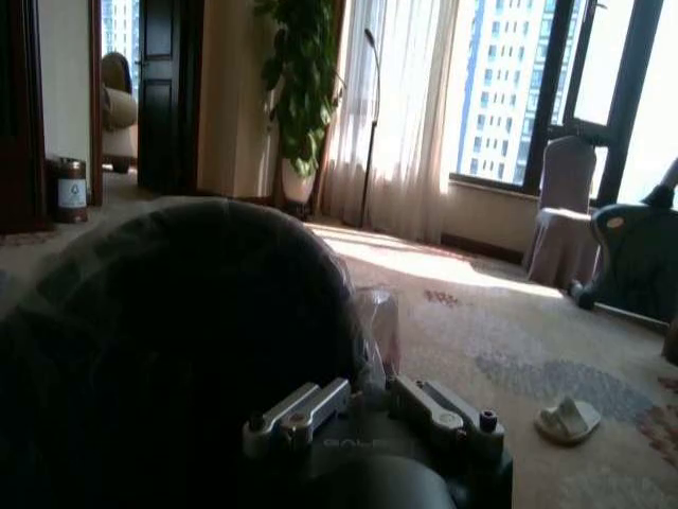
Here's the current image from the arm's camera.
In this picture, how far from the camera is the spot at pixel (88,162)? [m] Roughly 2.27 m
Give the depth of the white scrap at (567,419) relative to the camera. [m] Roughly 0.95 m
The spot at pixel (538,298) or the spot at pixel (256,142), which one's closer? The spot at pixel (538,298)
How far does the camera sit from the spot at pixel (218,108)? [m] Roughly 3.12 m
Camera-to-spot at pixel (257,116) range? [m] Roughly 3.27 m
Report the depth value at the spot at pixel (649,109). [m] Roughly 2.75 m
